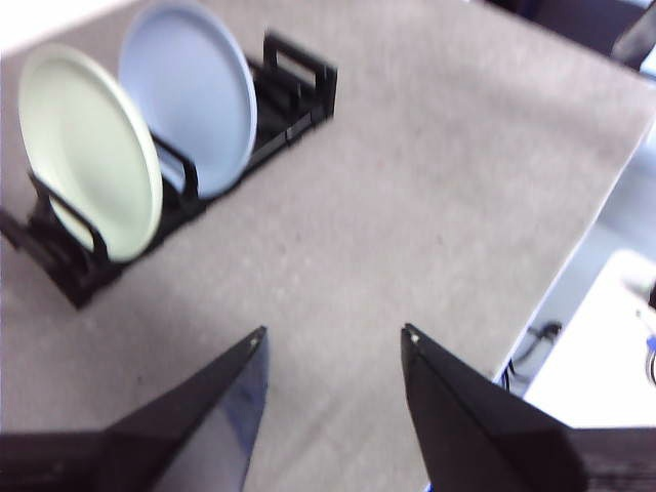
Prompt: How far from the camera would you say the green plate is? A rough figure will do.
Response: 46 cm, roughly.

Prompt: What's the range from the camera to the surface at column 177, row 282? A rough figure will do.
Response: Somewhere near 49 cm.

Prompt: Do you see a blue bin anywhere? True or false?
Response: false

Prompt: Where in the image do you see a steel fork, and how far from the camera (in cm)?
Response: This image doesn't seem to have a steel fork in it.

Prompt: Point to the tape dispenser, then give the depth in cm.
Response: I can't find the tape dispenser in this picture.

